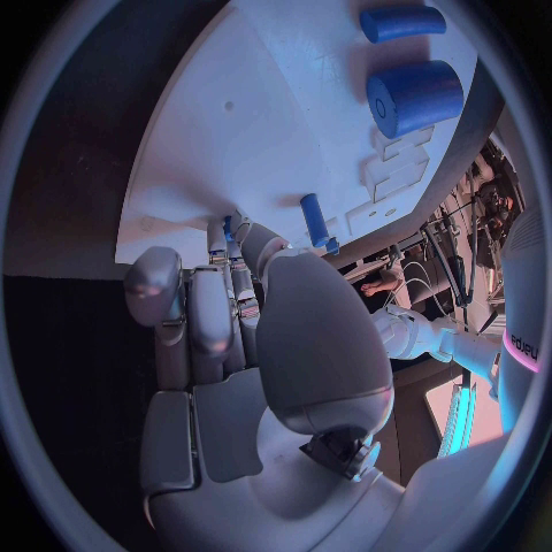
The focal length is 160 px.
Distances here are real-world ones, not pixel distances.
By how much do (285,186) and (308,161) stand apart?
25 mm

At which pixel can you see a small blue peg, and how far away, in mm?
(313,217), 121 mm

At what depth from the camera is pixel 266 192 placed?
0.382 feet

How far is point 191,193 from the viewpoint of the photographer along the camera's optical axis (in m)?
0.093

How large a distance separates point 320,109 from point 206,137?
0.067m

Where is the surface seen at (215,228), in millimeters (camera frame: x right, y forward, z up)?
(-48, 123, 32)

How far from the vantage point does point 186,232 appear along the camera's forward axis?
0.141 metres

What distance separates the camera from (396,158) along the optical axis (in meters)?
0.094

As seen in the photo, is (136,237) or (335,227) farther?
(335,227)

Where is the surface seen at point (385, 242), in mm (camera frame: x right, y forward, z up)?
(424, 481, 100)

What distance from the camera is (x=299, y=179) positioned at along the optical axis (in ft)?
0.378

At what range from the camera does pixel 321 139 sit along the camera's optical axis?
0.090 meters

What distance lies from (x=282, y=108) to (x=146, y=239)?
0.488 ft

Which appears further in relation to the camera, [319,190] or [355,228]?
[355,228]

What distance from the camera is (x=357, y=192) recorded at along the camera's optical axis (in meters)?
0.158

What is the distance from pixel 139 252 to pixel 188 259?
0.070 m

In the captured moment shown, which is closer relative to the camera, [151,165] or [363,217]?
[151,165]

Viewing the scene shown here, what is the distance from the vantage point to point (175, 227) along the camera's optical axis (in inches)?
4.95
